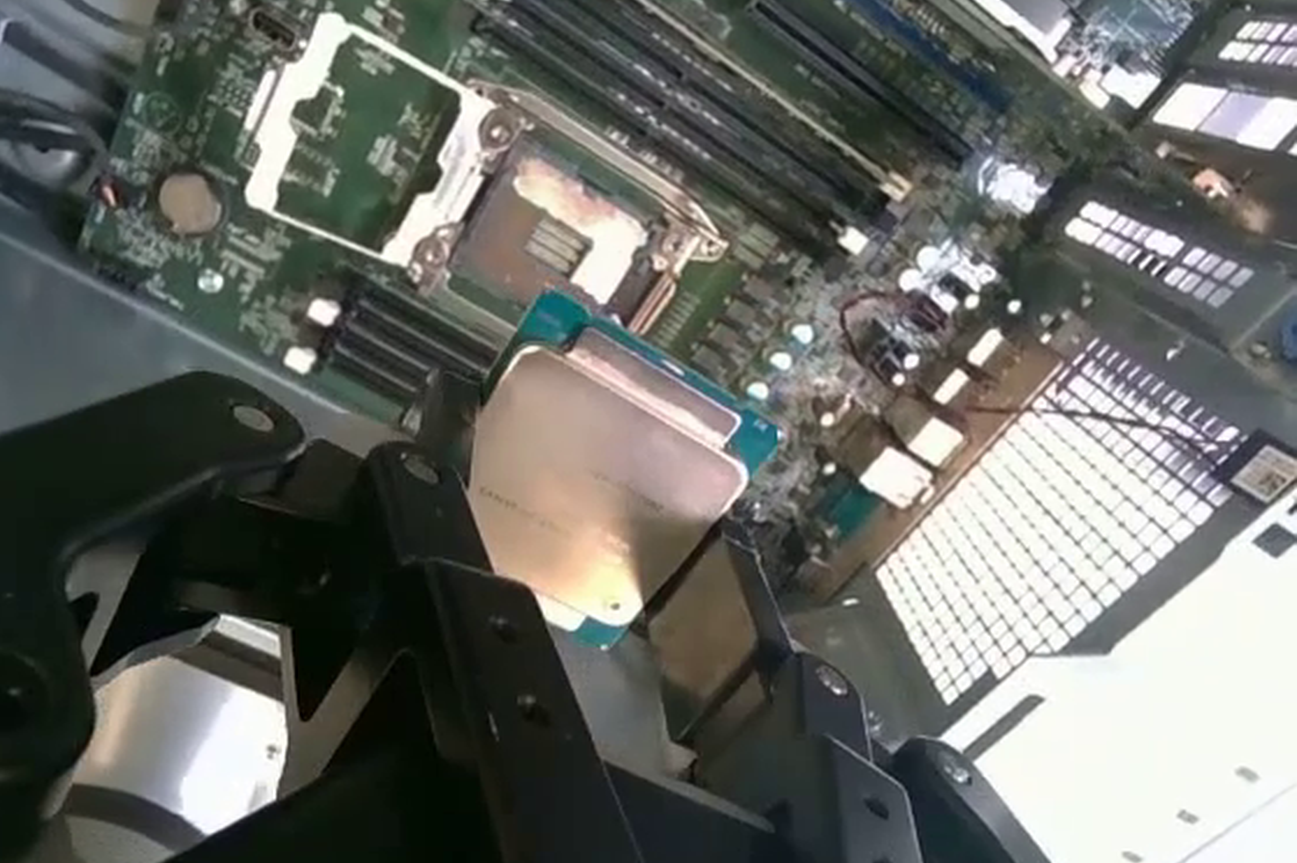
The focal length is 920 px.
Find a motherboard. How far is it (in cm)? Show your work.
Position in the image: (381, 151)
Edges: (82, 238), (1026, 238)
Size in pixels = 1026 - 82 = 944 px
Physical size ≈ 33.2 cm
Depth = focal length × physical size / size in pixels = 920 × 33.2 / 944 = 32.4 cm
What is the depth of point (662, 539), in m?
0.146
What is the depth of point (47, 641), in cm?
6.6
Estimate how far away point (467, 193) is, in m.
0.305
